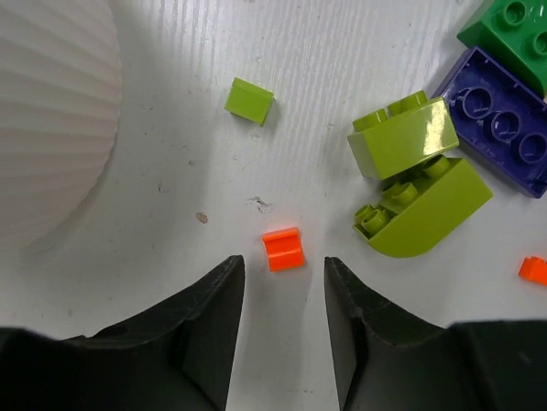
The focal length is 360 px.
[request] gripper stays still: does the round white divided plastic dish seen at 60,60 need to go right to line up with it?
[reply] yep
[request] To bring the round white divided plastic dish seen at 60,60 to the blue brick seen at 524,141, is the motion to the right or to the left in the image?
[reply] right
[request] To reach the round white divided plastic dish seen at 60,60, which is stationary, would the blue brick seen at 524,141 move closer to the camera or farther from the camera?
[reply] closer
